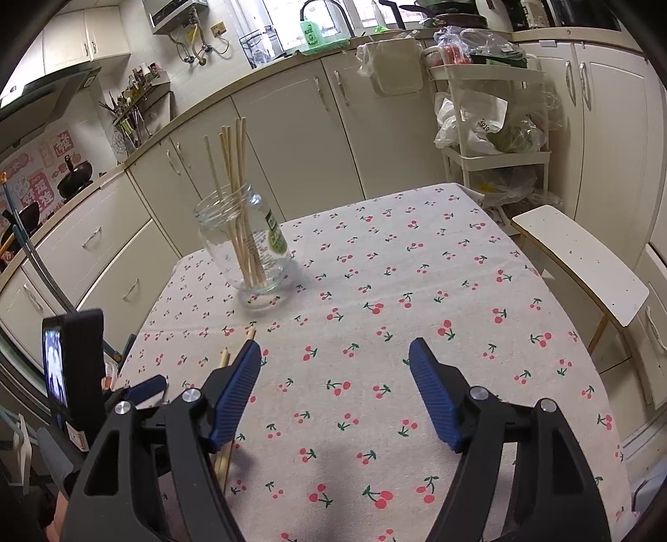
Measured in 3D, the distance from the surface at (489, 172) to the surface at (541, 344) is 80.0 cm.
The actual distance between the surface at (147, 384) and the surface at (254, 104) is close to 97.4 cm.
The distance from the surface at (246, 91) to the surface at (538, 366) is 109.0 cm.
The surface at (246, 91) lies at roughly 73.4 cm from the camera.
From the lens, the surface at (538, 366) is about 12.9 cm away.
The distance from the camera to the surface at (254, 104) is 77.3 cm.
